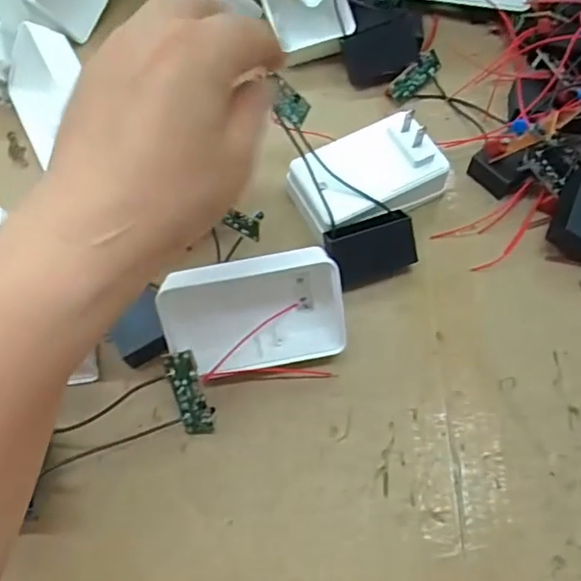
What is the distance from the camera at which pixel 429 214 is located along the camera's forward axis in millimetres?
342

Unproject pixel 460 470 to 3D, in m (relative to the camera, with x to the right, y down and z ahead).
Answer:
(0.086, 0.090, 0.278)

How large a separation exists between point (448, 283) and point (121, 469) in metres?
0.206

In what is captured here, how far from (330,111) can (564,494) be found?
276mm

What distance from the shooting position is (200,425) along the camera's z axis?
0.933 ft

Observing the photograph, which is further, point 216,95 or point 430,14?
point 430,14

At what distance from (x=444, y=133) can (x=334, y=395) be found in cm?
19.5

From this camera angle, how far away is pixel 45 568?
0.264 metres

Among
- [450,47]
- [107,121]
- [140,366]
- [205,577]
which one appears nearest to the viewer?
[107,121]

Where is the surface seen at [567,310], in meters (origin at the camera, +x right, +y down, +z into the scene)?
(0.157, 0.011, 0.311)

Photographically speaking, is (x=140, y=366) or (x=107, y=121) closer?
(x=107, y=121)

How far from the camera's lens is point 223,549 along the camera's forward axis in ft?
0.873

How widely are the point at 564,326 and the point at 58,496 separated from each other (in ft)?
0.932

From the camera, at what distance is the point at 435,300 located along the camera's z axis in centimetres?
31.6

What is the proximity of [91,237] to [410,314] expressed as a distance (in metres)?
0.194

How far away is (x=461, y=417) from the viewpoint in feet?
0.945

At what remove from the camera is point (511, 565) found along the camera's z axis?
0.843 ft

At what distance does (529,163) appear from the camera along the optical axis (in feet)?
1.052

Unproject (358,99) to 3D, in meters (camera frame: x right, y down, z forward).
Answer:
(0.048, -0.134, 0.387)

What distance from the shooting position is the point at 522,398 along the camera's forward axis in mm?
292

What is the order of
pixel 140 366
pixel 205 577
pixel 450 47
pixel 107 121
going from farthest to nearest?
pixel 450 47
pixel 140 366
pixel 205 577
pixel 107 121

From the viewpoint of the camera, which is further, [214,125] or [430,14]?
[430,14]

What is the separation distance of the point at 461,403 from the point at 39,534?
222mm
